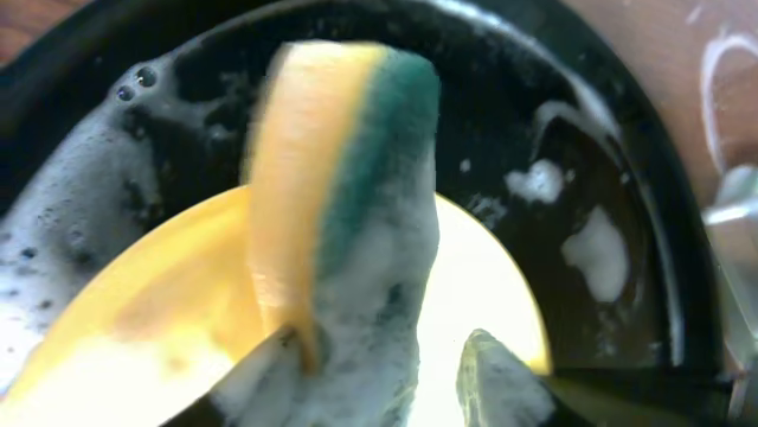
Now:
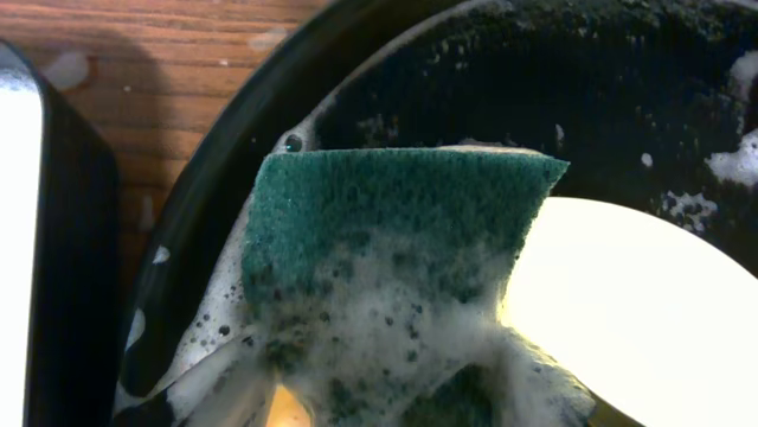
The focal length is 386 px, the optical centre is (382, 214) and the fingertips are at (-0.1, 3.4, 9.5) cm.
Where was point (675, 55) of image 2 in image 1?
[502, 90]
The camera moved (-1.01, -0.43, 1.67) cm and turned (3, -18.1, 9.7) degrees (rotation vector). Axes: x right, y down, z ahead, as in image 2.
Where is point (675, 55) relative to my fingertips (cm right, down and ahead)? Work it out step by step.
In image 1: (502, 90)
Lens distortion: small
With the camera's turn undone = (502, 90) rotated by (-3, 18.1, -9.7) degrees = (625, 62)
Disparity in x = 625 − 675 = -50 px
Pixels from centre = 625 − 382 = 243 px
Depth = (focal length × move right − pixels from centre × move ahead) / disparity = (386 × (-1.01) − 243 × 1.67) / (-50) = (-389.86 − 405.81) / (-50) = -795.67 / (-50) = 15.9 cm
Right of the camera = (x − centre x) × depth / focal length = (675 − 382) × 15.9 / 386 = 12.1 cm
Down from the camera = (y − centre y) × depth / focal length = (55 − 214) × 15.9 / 386 = -6.5 cm
From the fingertips = (right, down, depth) − fingertips = (12.1, -6.5, 15.9) − (-0.1, 3.4, 9.5) = (12.2, -9.9, 6.4) cm
Would the fingertips close on that exact spot? no
